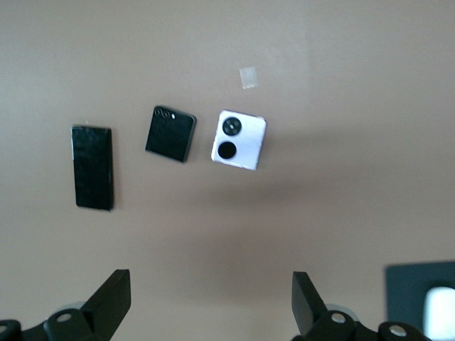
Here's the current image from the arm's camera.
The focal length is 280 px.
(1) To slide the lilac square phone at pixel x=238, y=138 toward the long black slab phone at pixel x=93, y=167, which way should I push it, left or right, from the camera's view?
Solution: left
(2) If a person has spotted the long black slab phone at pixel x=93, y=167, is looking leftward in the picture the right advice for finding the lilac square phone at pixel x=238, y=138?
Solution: no
